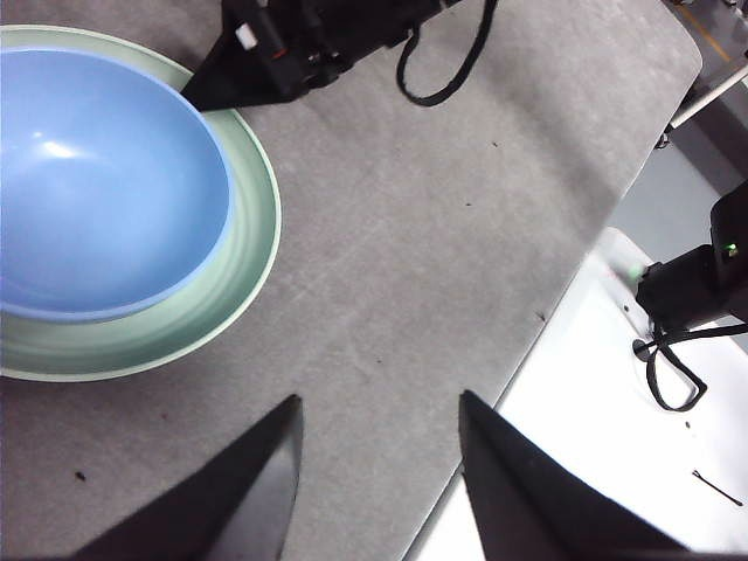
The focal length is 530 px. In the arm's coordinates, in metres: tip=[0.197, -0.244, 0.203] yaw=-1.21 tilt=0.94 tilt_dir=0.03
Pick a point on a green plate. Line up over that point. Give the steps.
Green plate: at (133, 344)
Going straight down, the gripper lands at: (239, 504)
Offset right in the picture ≈ -0.064 m
Offset up in the picture ≈ 0.068 m
Picture right, in the arm's axes = (cos(yaw), sin(yaw)) = (cos(-1.21), sin(-1.21)) = (0.353, -0.936)
Picture up, in the arm's axes = (-sin(yaw), cos(yaw)) = (0.936, 0.353)
Move = offset right * picture right + offset up * picture up = -0.064 * (0.353, -0.936) + 0.068 * (0.936, 0.353) = (0.041, 0.084) m
New position = tip + move = (0.197, -0.244) + (0.041, 0.084) = (0.238, -0.160) m
Length of the move = sqrt(0.041^2 + 0.084^2) = 0.093 m
Lined up to begin with (within 0.02 m)? 0.093 >= 0.02, so no
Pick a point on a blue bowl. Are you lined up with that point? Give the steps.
Blue bowl: at (115, 180)
Going straight down, the gripper lands at: (239, 504)
Offset right in the picture ≈ -0.092 m
Offset up in the picture ≈ 0.156 m
Picture right, in the arm's axes = (cos(yaw), sin(yaw)) = (cos(-1.21), sin(-1.21)) = (0.353, -0.936)
Picture up, in the arm's axes = (-sin(yaw), cos(yaw)) = (0.936, 0.353)
Move = offset right * picture right + offset up * picture up = -0.092 * (0.353, -0.936) + 0.156 * (0.936, 0.353) = (0.114, 0.141) m
New position = tip + move = (0.197, -0.244) + (0.114, 0.141) = (0.311, -0.103) m
Length of the move = sqrt(0.114^2 + 0.141^2) = 0.181 m
Lined up (within 0.02 m)? 0.181 >= 0.02, so no
